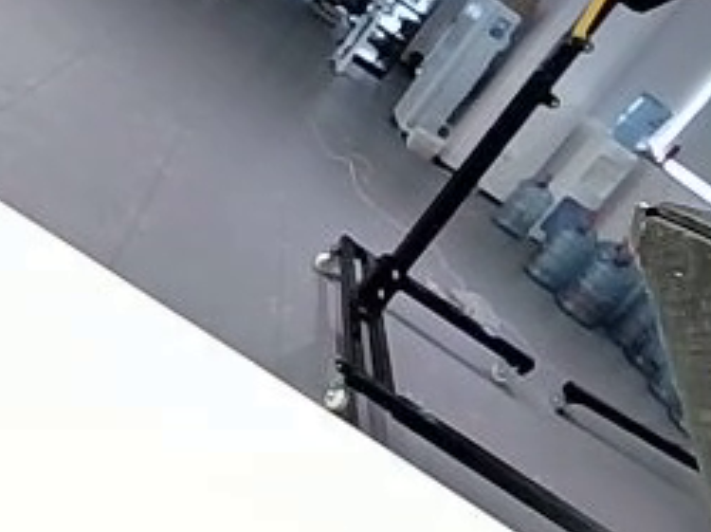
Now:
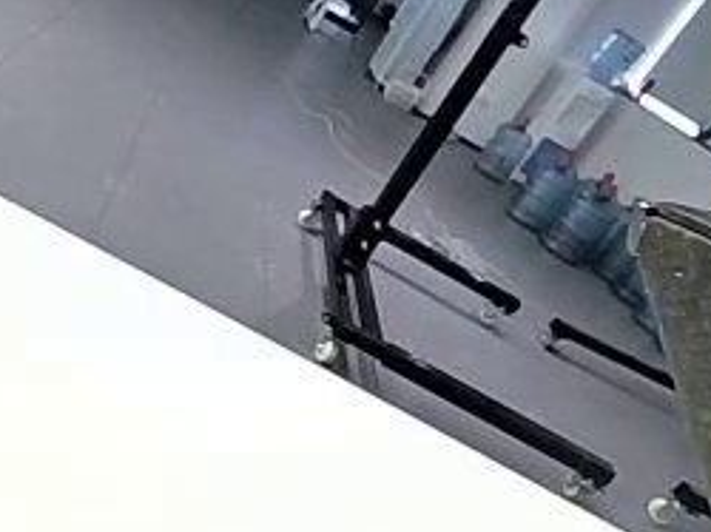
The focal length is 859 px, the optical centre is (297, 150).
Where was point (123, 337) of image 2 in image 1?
[171, 387]
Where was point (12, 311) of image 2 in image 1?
[70, 356]
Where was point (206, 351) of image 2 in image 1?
[248, 406]
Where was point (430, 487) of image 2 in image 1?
out of view
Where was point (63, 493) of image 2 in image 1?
out of view
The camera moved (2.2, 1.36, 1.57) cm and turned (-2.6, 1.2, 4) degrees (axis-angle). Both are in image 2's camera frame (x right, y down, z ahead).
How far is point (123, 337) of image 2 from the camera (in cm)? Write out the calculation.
Match in image 1: (171, 387)
Lens distortion: small
With the camera's turn undone = (171, 387) rotated by (2.6, -1.2, -4) degrees = (170, 355)
Disparity in x = 170 − 123 = 47 px
Pixels from centre = 170 − 297 = -127 px
Depth = (focal length × move right − pixels from centre × move ahead) ÷ disparity = (859 × 2.2 − (-127) × 1.57) ÷ 47 = (1889.8 − (-199.39)) ÷ 47 = 2089.19 ÷ 47 = 44.5 cm
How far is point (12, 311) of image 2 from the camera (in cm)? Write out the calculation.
Match in image 1: (70, 356)
Lens distortion: small
With the camera's turn undone = (70, 356) rotated by (2.6, -1.2, -4) degrees = (67, 332)
Disparity in x = 67 − 12 = 55 px
Pixels from centre = 67 − 297 = -230 px
Depth = (focal length × move right − pixels from centre × move ahead) ÷ disparity = (859 × 2.2 − (-230) × 1.57) ÷ 55 = (1889.8 − (-361.1)) ÷ 55 = 2250.9 ÷ 55 = 40.9 cm
